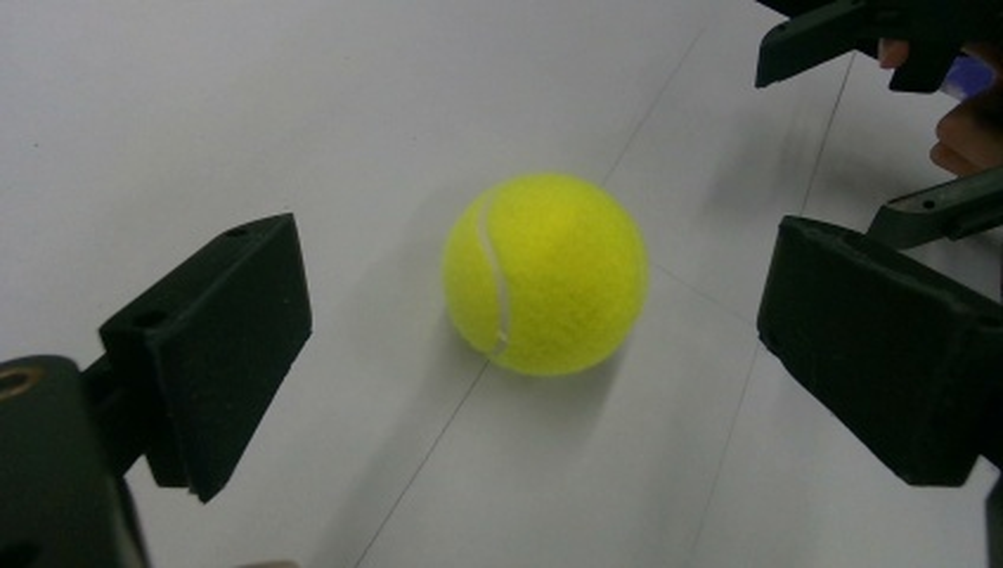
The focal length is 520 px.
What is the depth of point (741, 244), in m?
0.243
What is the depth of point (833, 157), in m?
0.288
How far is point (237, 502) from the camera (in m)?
0.150
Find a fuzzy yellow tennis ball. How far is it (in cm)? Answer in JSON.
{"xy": [545, 261], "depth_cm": 14.0}
